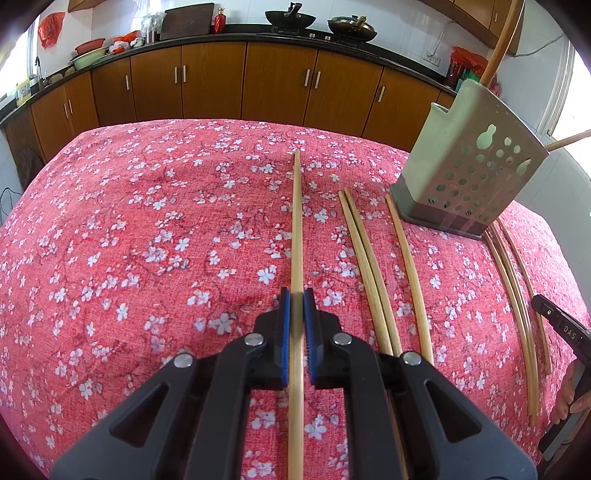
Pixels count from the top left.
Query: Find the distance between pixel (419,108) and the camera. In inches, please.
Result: 42.1 inches
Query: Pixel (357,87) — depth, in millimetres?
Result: 1030 millimetres
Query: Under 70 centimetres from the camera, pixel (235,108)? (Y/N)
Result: N
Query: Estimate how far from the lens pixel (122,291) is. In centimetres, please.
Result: 10.7 centimetres
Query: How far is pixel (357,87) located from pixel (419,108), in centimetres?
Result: 42.5 centimetres
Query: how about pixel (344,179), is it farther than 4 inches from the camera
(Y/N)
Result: Y
